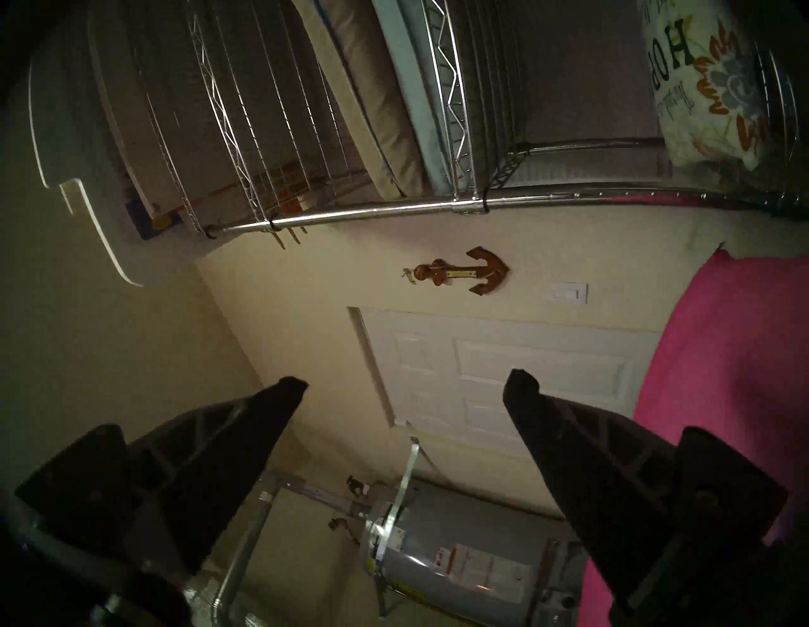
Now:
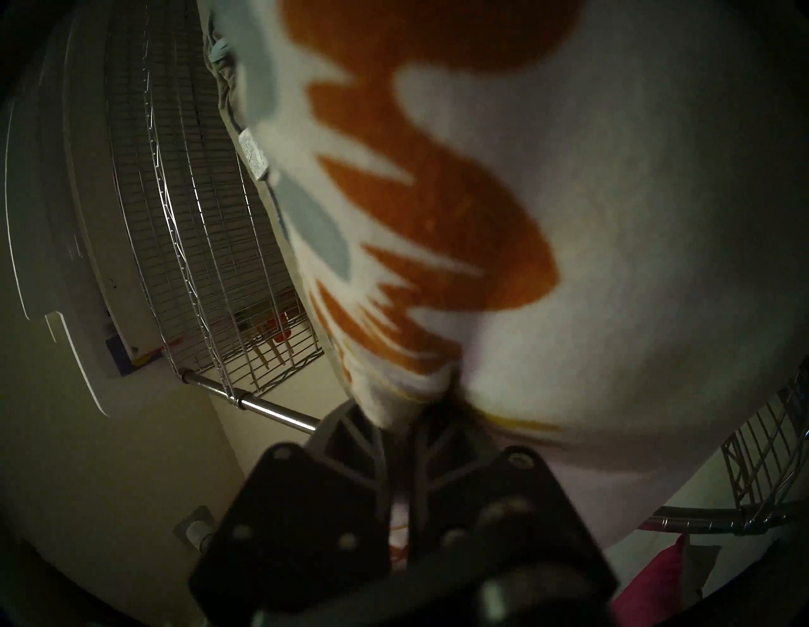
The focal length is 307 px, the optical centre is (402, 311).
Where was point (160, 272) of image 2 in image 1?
[176, 131]
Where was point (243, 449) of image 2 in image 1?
[264, 365]
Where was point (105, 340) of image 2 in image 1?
[124, 204]
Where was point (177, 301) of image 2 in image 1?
[194, 160]
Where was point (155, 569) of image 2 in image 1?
hidden
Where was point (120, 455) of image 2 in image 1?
[141, 384]
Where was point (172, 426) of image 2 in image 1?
[190, 349]
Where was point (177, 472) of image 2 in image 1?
[201, 395]
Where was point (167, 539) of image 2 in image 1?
hidden
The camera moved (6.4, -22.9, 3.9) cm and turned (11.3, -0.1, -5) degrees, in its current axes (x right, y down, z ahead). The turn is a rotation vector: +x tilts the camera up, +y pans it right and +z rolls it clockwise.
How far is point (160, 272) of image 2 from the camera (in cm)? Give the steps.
Match in image 1: (176, 131)
Lens distortion: too large to triangulate
Depth: about 60.3 cm
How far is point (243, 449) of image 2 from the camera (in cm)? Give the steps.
Match in image 1: (264, 365)
Lens distortion: too large to triangulate
Depth: about 192.0 cm
